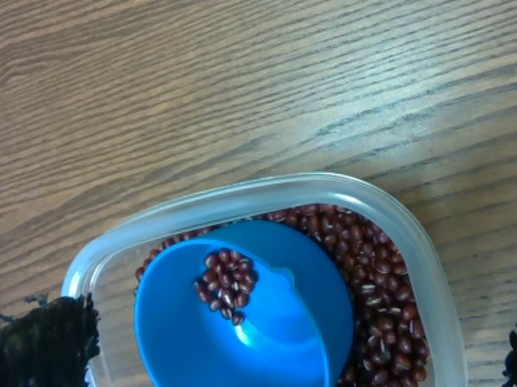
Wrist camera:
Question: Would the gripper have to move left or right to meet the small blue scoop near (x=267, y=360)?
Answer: Left

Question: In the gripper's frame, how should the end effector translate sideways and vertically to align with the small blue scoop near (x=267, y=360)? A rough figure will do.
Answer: 0.02 m left, 0.10 m down

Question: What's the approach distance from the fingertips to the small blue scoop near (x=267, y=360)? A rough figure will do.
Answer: ~0.07 m

